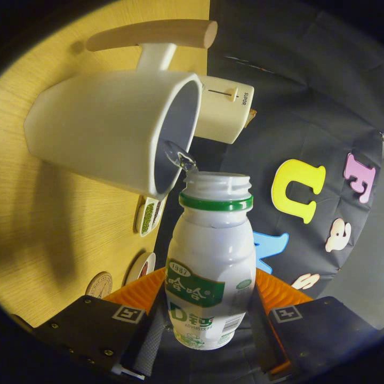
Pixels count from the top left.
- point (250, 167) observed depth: 731 millimetres
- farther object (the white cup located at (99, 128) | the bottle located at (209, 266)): the bottle
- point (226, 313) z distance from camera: 86 millimetres
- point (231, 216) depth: 85 millimetres
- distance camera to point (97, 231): 228 millimetres
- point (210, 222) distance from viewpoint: 85 millimetres
